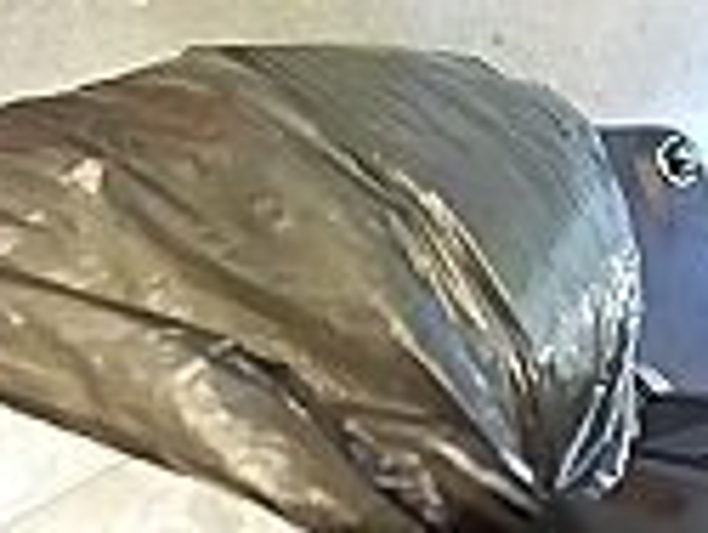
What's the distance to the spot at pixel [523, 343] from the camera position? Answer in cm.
13.1 cm

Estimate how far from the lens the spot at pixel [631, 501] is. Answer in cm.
22.7 cm

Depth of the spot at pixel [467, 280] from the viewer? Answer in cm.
13.2 cm

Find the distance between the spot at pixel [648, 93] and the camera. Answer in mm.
1035 mm

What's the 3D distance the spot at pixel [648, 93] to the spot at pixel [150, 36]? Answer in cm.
95.2 cm

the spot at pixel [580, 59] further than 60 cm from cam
yes

